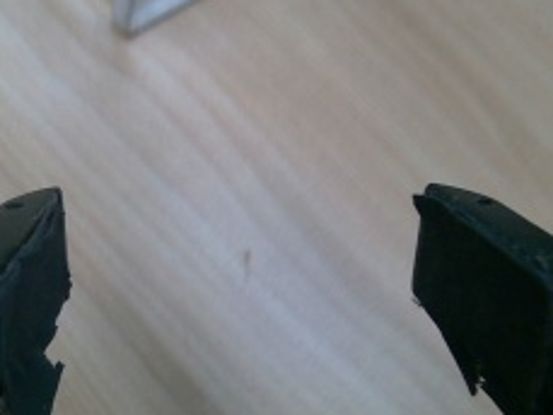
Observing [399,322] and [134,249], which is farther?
[399,322]

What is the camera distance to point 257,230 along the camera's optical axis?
0.601 feet

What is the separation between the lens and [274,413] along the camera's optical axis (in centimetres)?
16.5

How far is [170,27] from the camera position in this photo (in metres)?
0.20

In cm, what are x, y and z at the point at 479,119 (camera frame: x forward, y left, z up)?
(24.0, -8.7, 3.9)

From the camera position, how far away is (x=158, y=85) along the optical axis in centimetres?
18.8

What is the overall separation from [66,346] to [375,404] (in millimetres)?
100

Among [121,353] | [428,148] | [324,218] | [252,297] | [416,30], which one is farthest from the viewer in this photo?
[416,30]

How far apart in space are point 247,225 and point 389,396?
0.07 m

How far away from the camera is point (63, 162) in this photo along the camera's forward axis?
16.5cm

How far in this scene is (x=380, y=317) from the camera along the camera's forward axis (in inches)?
7.47

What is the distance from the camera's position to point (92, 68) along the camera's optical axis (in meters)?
0.18

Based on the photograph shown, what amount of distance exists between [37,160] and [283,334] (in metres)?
0.10

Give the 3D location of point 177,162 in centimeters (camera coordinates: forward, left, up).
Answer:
(18.0, 3.5, 1.6)

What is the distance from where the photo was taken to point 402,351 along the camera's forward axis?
189mm

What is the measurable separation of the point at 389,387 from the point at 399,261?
1.73 inches

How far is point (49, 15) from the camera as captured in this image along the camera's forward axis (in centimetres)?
18.0

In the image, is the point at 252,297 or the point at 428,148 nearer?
the point at 252,297

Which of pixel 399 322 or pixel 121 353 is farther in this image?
pixel 399 322

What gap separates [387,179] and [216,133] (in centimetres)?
7.0

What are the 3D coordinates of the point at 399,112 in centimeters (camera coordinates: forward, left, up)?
(22.6, -5.0, 4.0)

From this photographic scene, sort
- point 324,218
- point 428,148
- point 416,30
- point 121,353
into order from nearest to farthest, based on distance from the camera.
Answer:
1. point 121,353
2. point 324,218
3. point 428,148
4. point 416,30

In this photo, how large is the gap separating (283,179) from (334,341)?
58 millimetres
